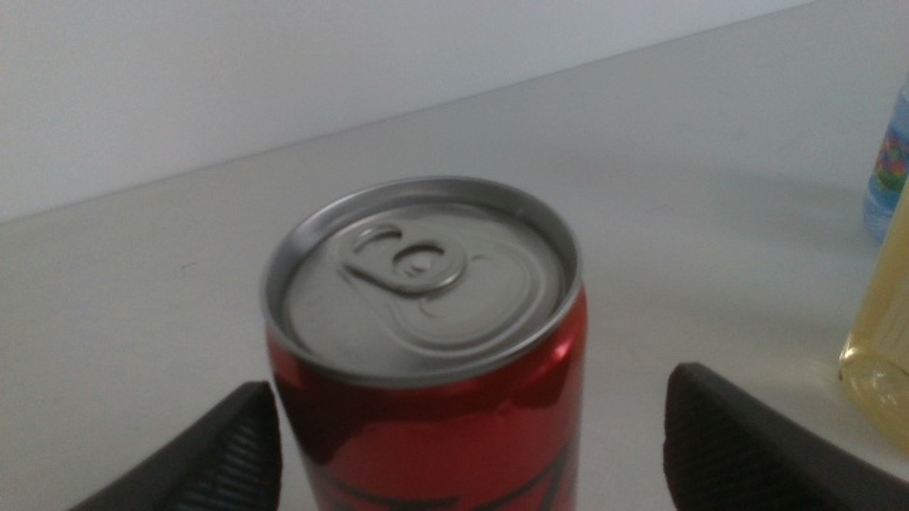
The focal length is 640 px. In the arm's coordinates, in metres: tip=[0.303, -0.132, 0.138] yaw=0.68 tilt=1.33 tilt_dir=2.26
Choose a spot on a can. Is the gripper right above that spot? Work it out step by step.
Can: pixel (425, 354)
Going straight down, the gripper lands at: (475, 422)
Gap right in the image ≈ -0.008 m
Gap up in the image ≈ -0.009 m, after correcting for the viewing angle (in raw pixels, the point is above the landing spot)
Image right, in the arm's axes = (cos(yaw), sin(yaw)) = (cos(0.68), sin(0.68)) = (0.778, 0.629)
Image up, in the arm's axes = (-sin(yaw), cos(yaw)) = (-0.629, 0.778)
Move = gap right × image right + gap up × image up = -0.008 × (0.778, 0.629) + (-0.009) × (-0.629, 0.778) = (-0.001, -0.012) m
Target = tip + move = (0.303, -0.132) + (-0.001, -0.012) = (0.302, -0.144) m
Distance to move = √((-0.001)² + (-0.012)²) = 0.012 m
Lined up (within 0.02 m)? 0.012 < 0.02, so yes
